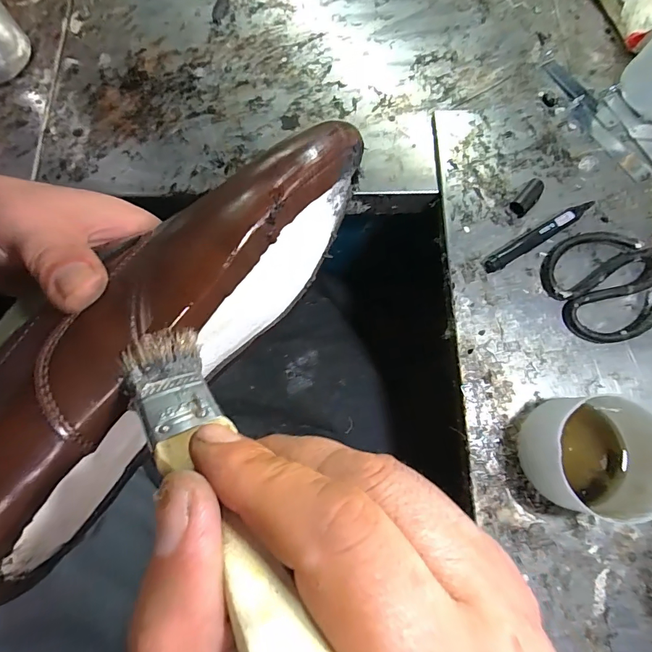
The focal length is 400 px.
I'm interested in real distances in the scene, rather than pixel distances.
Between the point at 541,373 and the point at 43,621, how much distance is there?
0.406 m

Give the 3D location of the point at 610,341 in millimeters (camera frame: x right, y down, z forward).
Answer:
(264, 15, 371)

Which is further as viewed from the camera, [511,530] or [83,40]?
[83,40]

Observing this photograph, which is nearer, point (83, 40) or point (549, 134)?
point (549, 134)

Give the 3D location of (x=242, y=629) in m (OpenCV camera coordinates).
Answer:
(-0.016, 0.060, 0.079)

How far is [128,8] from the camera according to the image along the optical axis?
483mm

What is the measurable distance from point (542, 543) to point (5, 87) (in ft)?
2.339

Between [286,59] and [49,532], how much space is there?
1.638 ft

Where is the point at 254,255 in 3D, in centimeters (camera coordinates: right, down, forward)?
(-2.8, -2.8, 15.5)

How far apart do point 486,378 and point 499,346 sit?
0.109ft

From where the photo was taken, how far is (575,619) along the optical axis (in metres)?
0.322

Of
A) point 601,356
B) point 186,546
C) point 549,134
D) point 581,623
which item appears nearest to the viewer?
point 186,546

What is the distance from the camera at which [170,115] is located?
441mm

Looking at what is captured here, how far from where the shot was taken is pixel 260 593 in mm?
84

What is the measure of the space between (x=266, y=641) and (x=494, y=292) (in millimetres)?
367

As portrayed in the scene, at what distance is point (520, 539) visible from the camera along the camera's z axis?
13.26 inches

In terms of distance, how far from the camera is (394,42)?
18.34 inches

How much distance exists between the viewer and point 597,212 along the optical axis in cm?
40.5

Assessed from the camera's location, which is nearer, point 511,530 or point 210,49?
point 511,530

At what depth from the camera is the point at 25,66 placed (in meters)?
0.449

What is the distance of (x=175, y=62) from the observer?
0.458 m

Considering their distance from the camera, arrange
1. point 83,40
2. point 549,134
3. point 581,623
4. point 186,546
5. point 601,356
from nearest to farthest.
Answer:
point 186,546 < point 581,623 < point 601,356 < point 549,134 < point 83,40

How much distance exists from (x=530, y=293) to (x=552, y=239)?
0.062 meters
